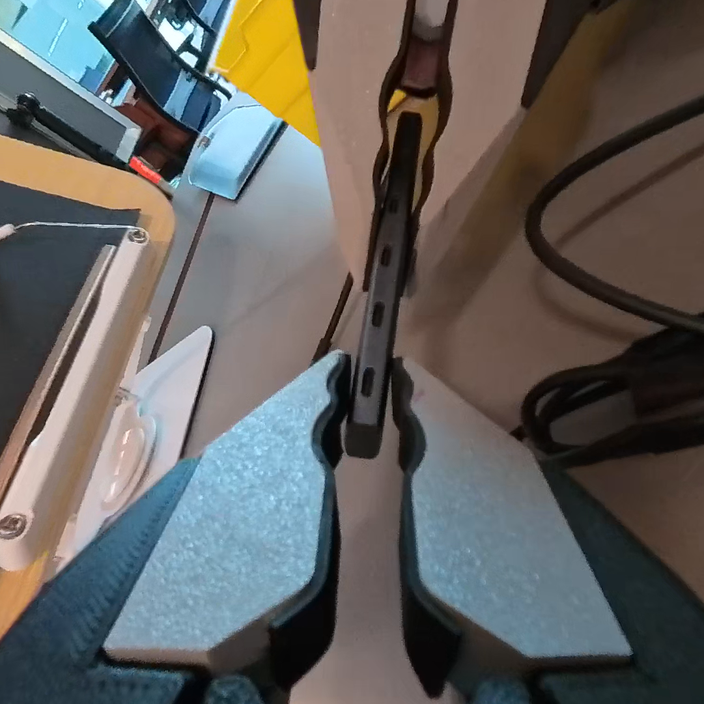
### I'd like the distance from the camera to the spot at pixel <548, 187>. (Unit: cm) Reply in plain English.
The spot at pixel <548, 187> sits 15.6 centimeters from the camera.

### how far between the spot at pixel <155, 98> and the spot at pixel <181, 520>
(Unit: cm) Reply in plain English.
The straight-line distance between the spot at pixel <155, 98> and the spot at pixel <181, 520> is 294.2 centimeters.

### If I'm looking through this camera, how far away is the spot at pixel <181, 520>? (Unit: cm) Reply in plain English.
The camera is separated from the spot at pixel <181, 520> by 8.1 centimeters.

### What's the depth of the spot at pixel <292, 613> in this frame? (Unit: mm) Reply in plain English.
The estimated depth of the spot at pixel <292, 613> from the camera is 66 millimeters.

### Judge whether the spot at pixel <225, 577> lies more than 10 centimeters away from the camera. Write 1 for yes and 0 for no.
0

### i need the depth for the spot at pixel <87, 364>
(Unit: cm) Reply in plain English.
The range from the camera to the spot at pixel <87, 364> is 29.2 centimeters.

